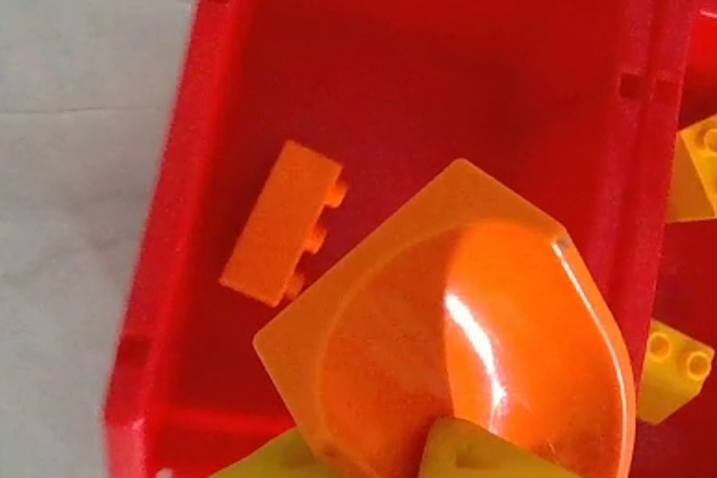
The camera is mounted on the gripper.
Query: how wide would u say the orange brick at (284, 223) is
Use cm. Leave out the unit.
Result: 2.3
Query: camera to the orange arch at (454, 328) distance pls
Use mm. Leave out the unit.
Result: 82
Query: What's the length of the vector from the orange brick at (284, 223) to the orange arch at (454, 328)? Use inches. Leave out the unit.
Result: 5.7
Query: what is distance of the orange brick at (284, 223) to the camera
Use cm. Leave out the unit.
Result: 22.1
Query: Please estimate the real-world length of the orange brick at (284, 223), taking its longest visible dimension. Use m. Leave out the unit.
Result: 0.048
